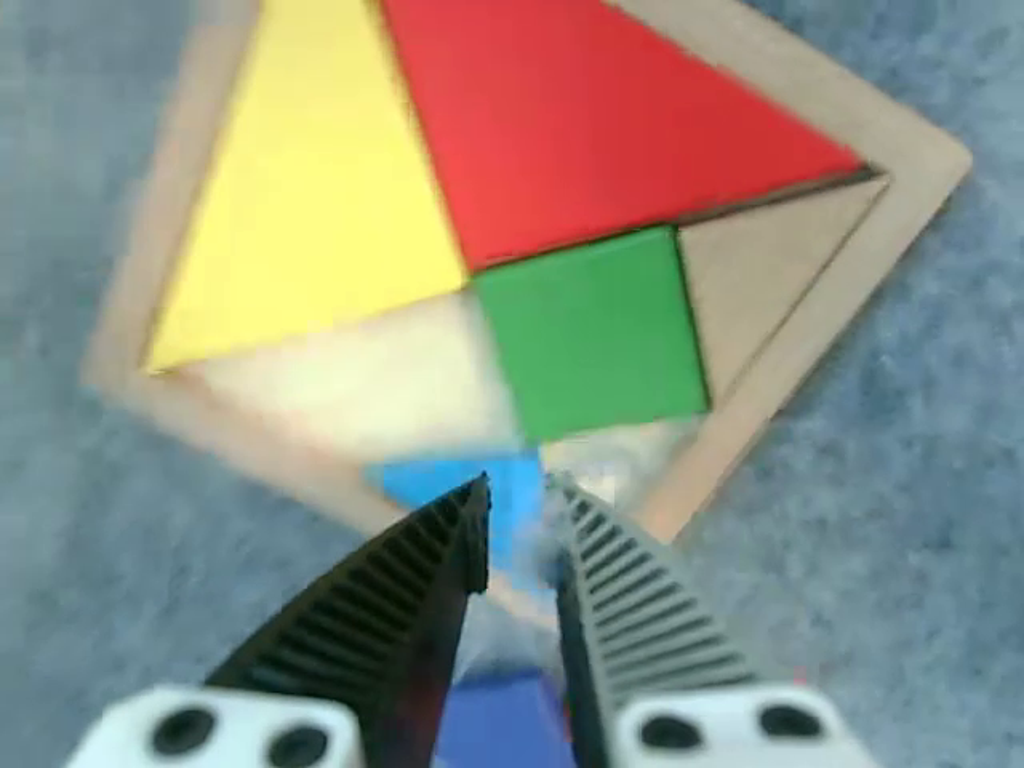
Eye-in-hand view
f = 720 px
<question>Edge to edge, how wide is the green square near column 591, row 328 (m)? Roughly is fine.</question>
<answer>A gripper closing on the green square near column 591, row 328 needs an opening of about 0.04 metres.</answer>
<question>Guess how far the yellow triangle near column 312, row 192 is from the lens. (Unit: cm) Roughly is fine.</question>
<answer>From the lens, the yellow triangle near column 312, row 192 is about 13 centimetres away.</answer>
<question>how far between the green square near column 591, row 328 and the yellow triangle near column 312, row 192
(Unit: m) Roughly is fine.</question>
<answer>The distance separating the green square near column 591, row 328 and the yellow triangle near column 312, row 192 is roughly 0.05 metres.</answer>
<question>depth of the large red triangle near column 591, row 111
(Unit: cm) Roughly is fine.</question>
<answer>The range from the camera to the large red triangle near column 591, row 111 is 12 centimetres.</answer>
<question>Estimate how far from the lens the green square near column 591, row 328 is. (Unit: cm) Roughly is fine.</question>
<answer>The green square near column 591, row 328 has a depth from the camera of 13 centimetres.</answer>
